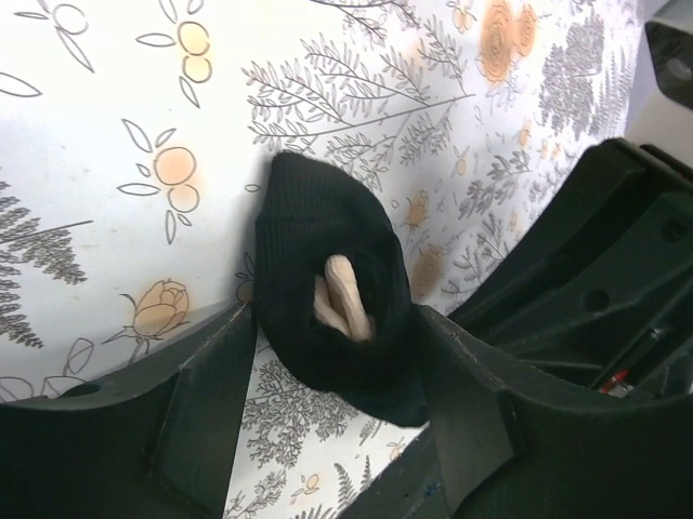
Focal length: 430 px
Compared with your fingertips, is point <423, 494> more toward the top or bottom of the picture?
bottom
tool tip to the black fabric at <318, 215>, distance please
36 millimeters
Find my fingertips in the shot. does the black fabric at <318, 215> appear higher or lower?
higher
